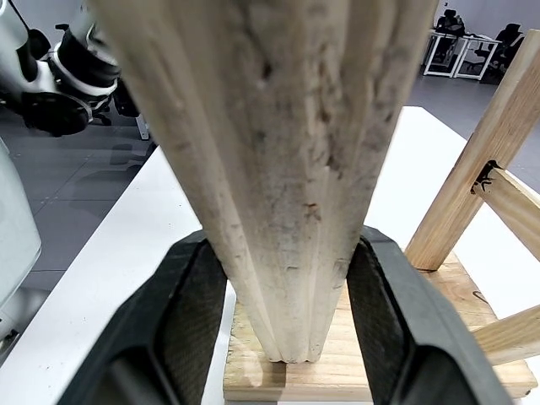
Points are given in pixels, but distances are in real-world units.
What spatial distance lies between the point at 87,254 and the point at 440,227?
365mm

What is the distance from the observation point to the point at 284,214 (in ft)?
0.20

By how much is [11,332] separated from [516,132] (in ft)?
1.40

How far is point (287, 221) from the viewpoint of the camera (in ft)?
0.20

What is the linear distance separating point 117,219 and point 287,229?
33.9 cm

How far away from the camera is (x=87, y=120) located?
1.020ft

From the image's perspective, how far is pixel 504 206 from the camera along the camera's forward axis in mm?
177

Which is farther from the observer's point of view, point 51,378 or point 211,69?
point 51,378

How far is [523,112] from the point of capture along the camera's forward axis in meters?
0.17

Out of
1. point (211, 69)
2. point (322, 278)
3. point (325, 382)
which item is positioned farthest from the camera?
point (325, 382)

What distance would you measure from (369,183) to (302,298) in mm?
52

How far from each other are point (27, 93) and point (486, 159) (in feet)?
1.44

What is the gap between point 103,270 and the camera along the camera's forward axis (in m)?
0.27

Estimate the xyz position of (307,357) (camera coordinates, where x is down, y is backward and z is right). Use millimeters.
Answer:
(89, -161, 20)

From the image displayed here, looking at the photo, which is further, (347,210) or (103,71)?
(103,71)

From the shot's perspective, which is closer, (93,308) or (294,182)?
(294,182)

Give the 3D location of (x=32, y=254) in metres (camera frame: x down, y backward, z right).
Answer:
(0.040, -0.256, -0.244)

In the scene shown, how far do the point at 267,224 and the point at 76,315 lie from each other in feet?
0.86

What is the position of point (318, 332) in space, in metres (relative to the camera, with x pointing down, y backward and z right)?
(0.057, -0.125, 0.021)

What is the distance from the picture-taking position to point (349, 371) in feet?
0.58

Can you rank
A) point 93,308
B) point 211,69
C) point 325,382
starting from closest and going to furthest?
point 211,69 < point 325,382 < point 93,308

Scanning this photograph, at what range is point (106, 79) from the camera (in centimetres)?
29.0

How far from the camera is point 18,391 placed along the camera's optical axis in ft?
0.60
